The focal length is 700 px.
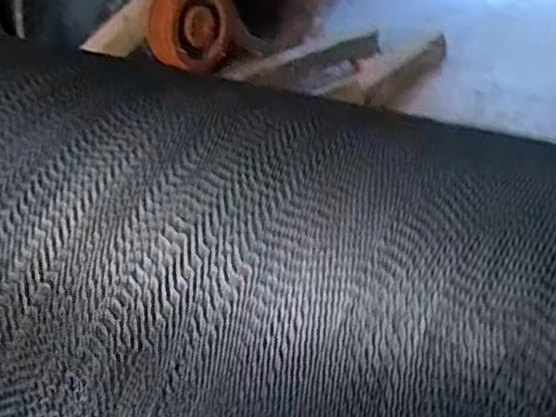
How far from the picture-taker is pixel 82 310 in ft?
1.397

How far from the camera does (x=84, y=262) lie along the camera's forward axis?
0.444 m

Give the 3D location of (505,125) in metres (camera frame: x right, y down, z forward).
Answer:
(0.673, -0.246, 2.065)

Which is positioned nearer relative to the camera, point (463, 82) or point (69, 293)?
point (69, 293)

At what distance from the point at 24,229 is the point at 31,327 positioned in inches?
2.76

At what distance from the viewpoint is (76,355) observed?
1.362 feet

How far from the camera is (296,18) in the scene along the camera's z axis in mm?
2348

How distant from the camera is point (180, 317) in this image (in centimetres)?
39.7

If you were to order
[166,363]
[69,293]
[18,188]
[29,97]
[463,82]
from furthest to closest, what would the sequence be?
[463,82] → [29,97] → [18,188] → [69,293] → [166,363]

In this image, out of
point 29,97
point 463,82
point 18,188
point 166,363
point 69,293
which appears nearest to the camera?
point 166,363

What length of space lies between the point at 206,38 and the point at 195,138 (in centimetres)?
129.5

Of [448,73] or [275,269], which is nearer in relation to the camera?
[275,269]

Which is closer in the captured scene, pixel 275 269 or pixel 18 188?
pixel 275 269

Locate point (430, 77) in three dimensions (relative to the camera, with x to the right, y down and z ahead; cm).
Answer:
(49.5, -42.6, 227.7)

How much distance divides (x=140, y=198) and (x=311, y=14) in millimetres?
2008

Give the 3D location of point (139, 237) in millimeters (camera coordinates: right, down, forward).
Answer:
(-86, 18, 442)

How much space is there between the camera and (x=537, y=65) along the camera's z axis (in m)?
2.284

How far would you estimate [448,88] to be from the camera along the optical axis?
86.62 inches

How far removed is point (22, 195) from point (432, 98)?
1786mm

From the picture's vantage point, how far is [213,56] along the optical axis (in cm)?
179.4

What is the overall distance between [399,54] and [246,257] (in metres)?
2.123

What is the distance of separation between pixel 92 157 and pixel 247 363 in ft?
0.697

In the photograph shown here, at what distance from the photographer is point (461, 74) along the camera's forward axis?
2282 mm
